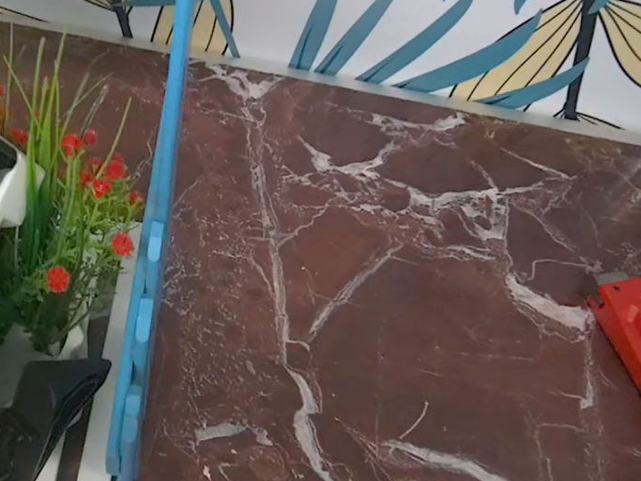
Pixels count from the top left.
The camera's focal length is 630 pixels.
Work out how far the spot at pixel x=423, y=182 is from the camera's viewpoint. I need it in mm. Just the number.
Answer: 582
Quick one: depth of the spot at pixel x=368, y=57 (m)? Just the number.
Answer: 0.657
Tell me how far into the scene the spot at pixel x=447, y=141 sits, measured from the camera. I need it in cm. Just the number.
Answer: 62.2
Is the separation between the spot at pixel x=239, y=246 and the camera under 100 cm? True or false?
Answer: True.
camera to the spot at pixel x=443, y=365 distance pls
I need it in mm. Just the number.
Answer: 480
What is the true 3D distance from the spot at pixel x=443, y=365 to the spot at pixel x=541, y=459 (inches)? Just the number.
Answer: 3.1
